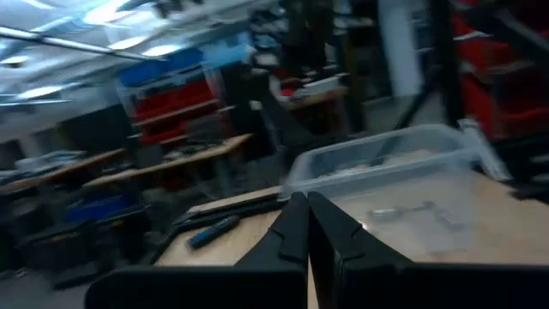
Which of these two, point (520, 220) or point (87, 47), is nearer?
point (520, 220)

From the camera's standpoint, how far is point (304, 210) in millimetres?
87

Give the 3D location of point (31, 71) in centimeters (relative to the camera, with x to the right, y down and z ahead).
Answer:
(-389.0, -135.4, 436.5)

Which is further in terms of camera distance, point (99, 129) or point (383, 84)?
point (383, 84)

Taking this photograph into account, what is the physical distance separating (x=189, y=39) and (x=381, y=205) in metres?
4.78

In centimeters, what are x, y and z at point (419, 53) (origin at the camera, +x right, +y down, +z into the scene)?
(254.9, -183.3, 489.0)

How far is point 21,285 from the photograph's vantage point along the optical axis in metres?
2.77

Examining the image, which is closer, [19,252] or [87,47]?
[19,252]

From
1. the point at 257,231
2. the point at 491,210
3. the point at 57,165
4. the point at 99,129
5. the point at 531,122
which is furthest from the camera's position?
the point at 99,129

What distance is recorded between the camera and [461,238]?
15.12 inches

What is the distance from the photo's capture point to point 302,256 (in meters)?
0.06

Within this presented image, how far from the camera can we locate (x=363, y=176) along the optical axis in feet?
1.21

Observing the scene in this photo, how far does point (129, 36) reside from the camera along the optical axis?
443.2 cm

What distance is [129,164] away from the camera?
3.18 meters

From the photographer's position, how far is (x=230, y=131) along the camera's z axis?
12.074 ft

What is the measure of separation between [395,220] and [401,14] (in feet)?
17.96

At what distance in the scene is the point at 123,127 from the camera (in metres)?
3.99

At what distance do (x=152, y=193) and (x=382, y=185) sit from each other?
12.673 feet

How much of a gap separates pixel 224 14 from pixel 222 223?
4.46m

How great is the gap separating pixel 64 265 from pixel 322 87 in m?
2.86

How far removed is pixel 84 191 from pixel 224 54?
2.40 m

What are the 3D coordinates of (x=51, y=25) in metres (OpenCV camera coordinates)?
(-3.158, -1.845, 3.855)

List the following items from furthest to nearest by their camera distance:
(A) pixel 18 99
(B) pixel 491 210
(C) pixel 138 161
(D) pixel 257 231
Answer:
(A) pixel 18 99
(C) pixel 138 161
(D) pixel 257 231
(B) pixel 491 210
